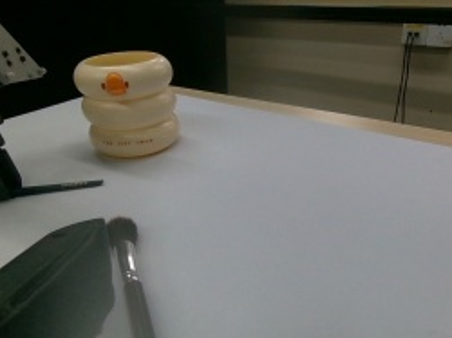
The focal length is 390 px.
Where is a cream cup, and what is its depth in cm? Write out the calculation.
Pixel: (127, 107)
Edges: (81, 110), (175, 99)
Span in pixels = √((175 − 81)² + (110 − 99)²) = 95 px
Real span ≈ 9.9 cm
Depth = focal length × real span / span in pixels = 390 × 9.9 / 95 = 40.6 cm
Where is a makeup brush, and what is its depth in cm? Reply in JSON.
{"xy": [132, 300], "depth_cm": 23.4}
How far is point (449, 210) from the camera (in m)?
0.320
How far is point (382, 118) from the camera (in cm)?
157.1
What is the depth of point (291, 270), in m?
0.264
